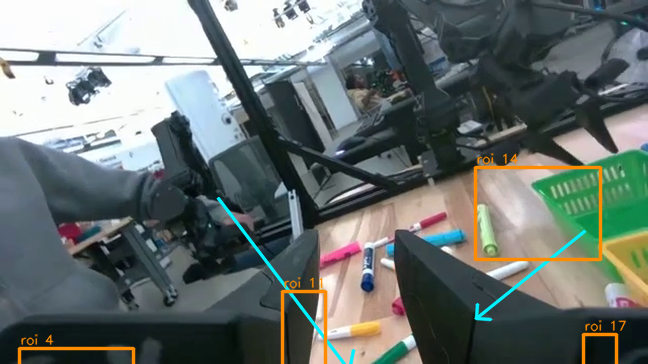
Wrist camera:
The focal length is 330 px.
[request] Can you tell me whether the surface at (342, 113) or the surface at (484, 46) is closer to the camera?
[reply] the surface at (484, 46)
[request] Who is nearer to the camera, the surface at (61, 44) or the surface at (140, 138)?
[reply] the surface at (61, 44)
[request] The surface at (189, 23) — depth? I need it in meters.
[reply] 3.68 meters
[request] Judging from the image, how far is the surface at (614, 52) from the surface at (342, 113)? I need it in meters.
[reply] 2.76 meters
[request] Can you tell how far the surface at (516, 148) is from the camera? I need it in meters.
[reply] 0.45 meters
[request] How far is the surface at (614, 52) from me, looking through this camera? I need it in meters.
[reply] 2.75 meters
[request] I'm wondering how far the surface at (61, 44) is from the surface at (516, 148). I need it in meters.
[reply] 4.31 meters
